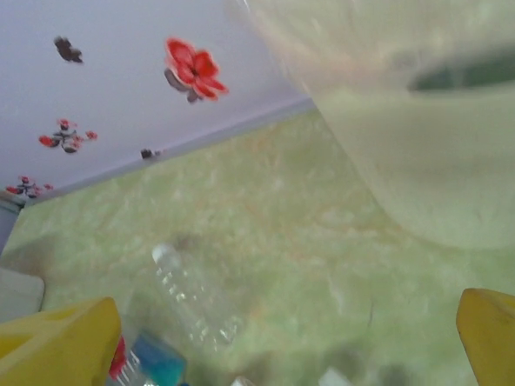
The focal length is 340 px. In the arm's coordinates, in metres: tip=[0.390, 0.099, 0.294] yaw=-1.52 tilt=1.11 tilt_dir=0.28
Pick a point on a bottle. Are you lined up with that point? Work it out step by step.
Bottle: at (207, 316)
Spot straight below the gripper: (421, 384)
Gap right in the picture ≈ -0.233 m
Gap up in the picture ≈ 0.085 m
Picture right, in the arm's axes = (cos(yaw), sin(yaw)) = (cos(-1.52), sin(-1.52)) = (0.051, -0.999)
Picture up, in the arm's axes = (-sin(yaw), cos(yaw)) = (0.999, 0.051)
Move = gap right * picture right + gap up * picture up = -0.233 * (0.051, -0.999) + 0.085 * (0.999, 0.051) = (0.073, 0.237) m
New position = tip + move = (0.390, 0.099) + (0.073, 0.237) = (0.463, 0.336) m
Length of the move = sqrt(0.073^2 + 0.237^2) = 0.248 m
Lined up (within 0.02 m)? 0.248 >= 0.02, so no
